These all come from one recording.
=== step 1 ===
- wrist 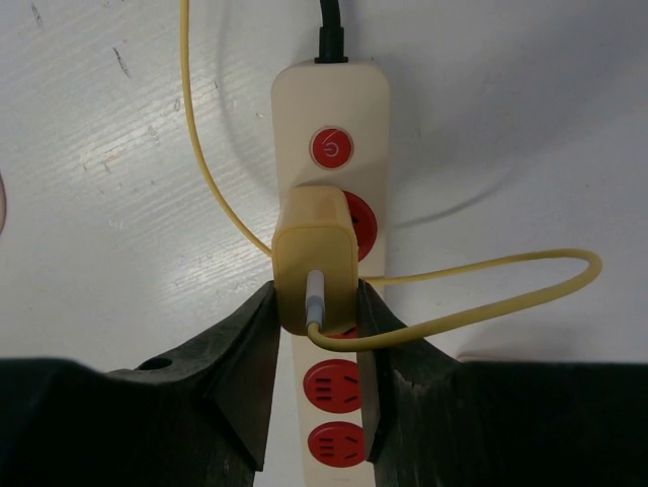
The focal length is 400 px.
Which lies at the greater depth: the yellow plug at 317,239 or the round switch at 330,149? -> The round switch.
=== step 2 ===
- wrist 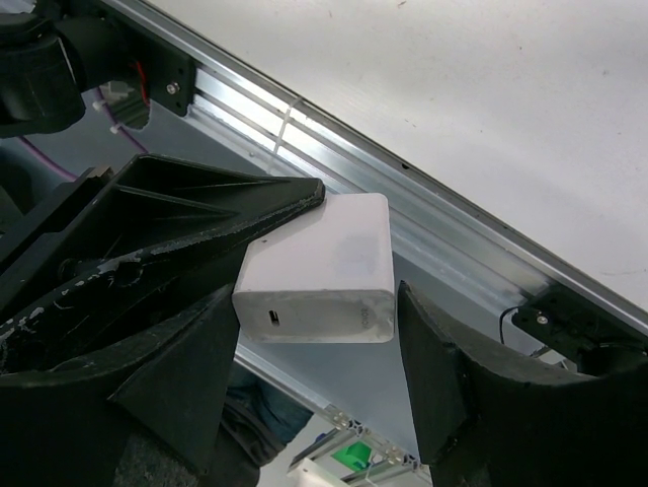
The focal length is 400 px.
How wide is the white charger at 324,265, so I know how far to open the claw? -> 2.1 inches.
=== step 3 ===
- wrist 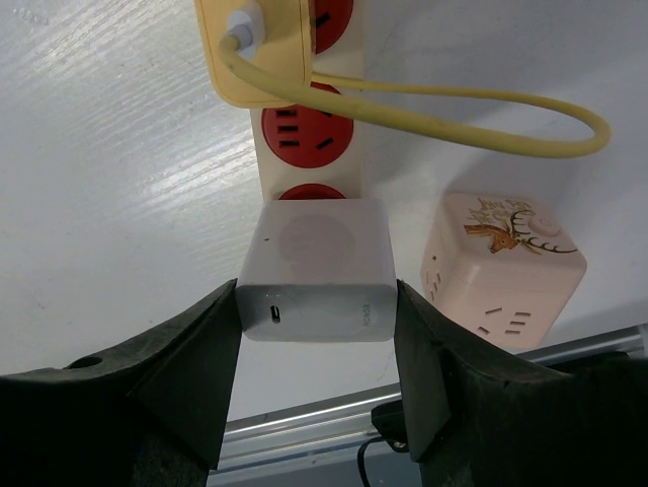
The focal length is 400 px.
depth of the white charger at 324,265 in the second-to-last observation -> 5.5 inches.
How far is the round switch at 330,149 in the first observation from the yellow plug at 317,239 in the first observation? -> 1.8 inches.
